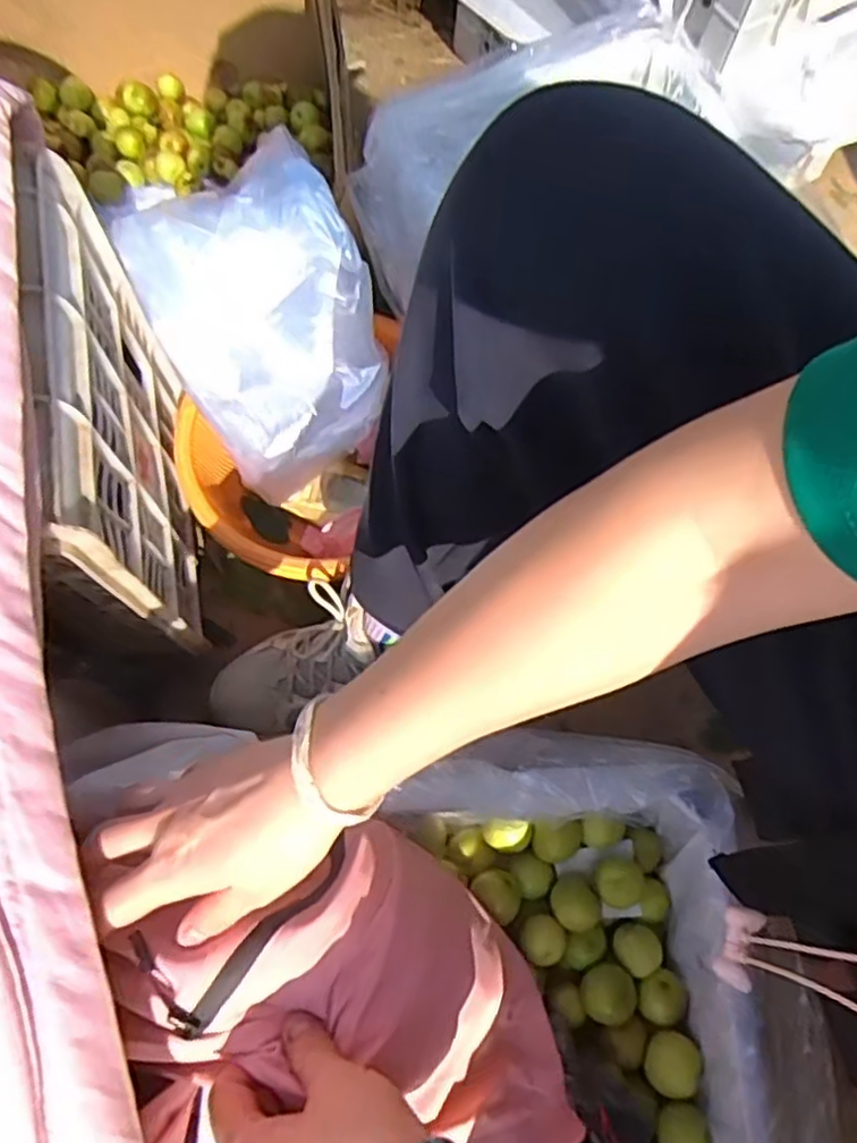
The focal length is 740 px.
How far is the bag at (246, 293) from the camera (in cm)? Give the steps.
Edges: (134, 192), (287, 501)
Actual size ~ 28.6 cm
Size in the image = sqrt((287 - 134)**2 + (501 - 192)**2) = 345 px
Depth = focal length * actual size / size in the image = 740 * 28.6 / 345 = 61.3 cm
